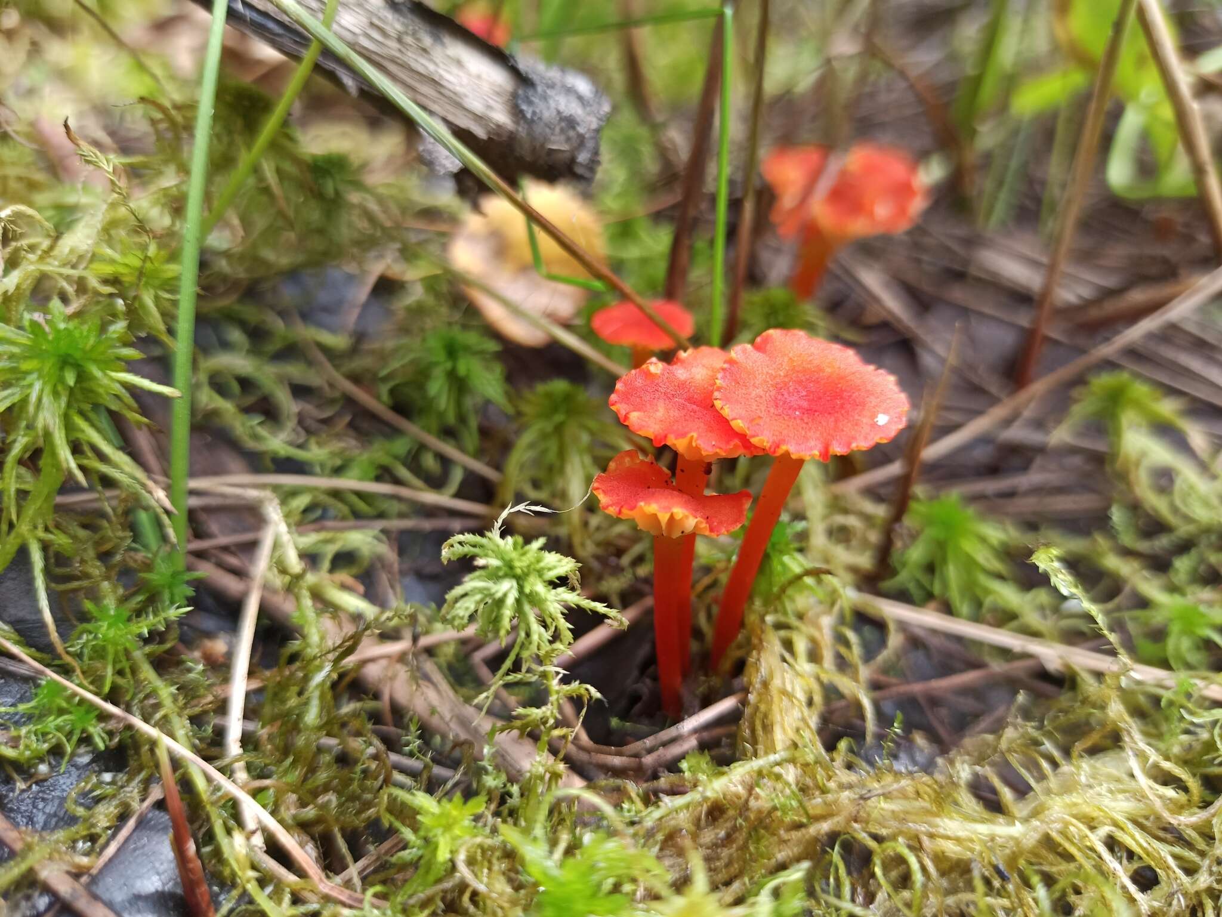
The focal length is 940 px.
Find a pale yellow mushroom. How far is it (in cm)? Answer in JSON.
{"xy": [515, 262], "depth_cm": 15.7}
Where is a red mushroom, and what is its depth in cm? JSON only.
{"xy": [796, 429], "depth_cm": 9.6}
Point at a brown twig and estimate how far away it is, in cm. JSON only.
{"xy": [392, 678], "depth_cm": 11.3}
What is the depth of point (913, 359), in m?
0.175
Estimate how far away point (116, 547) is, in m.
0.111
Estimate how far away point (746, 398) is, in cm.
9.8
